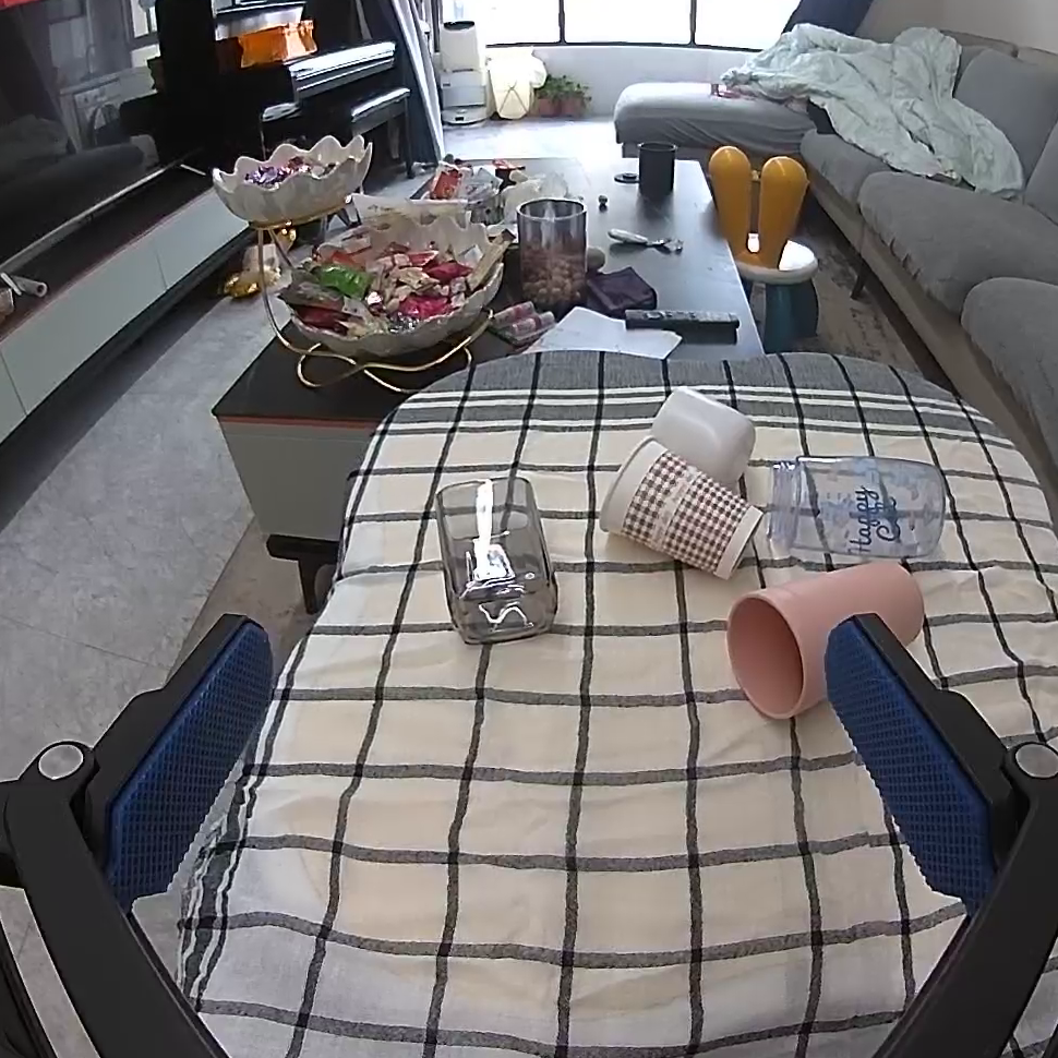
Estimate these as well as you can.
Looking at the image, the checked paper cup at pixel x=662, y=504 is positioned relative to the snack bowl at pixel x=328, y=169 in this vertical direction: down.
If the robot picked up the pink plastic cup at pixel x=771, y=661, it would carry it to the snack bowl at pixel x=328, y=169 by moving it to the left in the frame.
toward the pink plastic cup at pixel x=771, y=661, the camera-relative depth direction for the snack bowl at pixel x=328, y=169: closer
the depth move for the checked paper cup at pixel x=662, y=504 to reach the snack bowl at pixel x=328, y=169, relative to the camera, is farther
